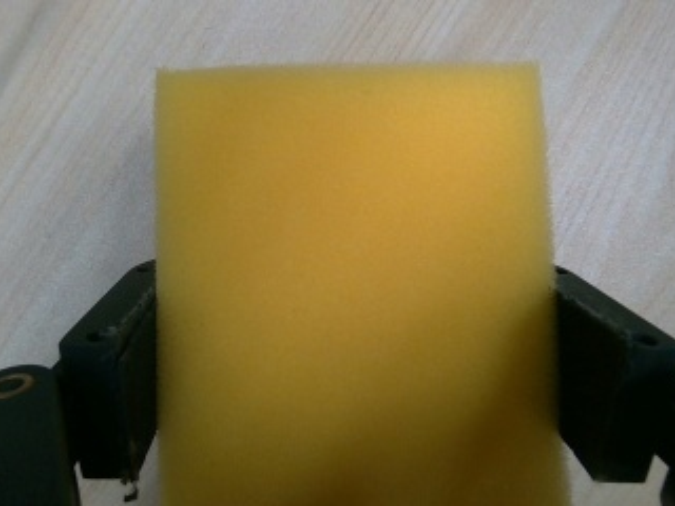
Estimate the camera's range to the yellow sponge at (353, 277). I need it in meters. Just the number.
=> 0.072
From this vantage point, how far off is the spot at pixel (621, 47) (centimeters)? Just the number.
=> 12.2
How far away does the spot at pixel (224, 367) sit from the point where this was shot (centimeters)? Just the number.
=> 7.1
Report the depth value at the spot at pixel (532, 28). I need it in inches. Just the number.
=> 4.7
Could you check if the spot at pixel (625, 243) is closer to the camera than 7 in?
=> yes
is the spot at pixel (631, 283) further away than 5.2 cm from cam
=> yes
